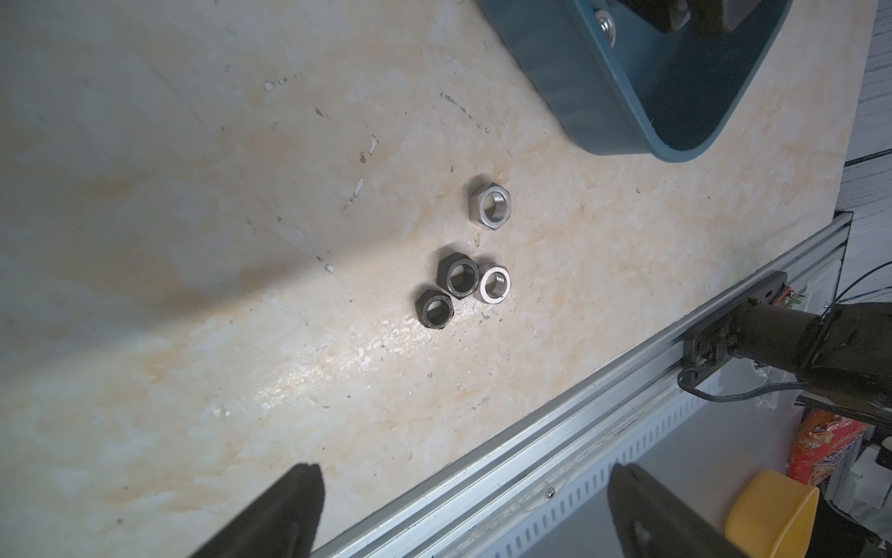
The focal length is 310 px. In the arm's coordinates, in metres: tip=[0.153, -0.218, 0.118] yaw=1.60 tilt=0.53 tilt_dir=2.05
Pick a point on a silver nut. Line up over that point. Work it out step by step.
Silver nut: at (489, 202)
Where the gripper would land: (373, 343)
Error right in the picture ≈ 0.077 m
Error up in the picture ≈ 0.077 m
Picture right, in the arm's axes = (cos(yaw), sin(yaw)) = (cos(1.60), sin(1.60)) = (-0.029, 1.000)
Picture up, in the arm's axes = (-sin(yaw), cos(yaw)) = (-1.000, -0.029)
Move = error right × picture right + error up × picture up = 0.077 × (-0.029, 1.000) + 0.077 × (-1.000, -0.029) = (-0.079, 0.075) m
Goal = tip + move = (0.153, -0.218) + (-0.079, 0.075) = (0.074, -0.143) m
Length of the move = √((-0.079)² + 0.075²) = 0.109 m
Lined up before moving (within 0.02 m)? 0.109 ≥ 0.02, so no
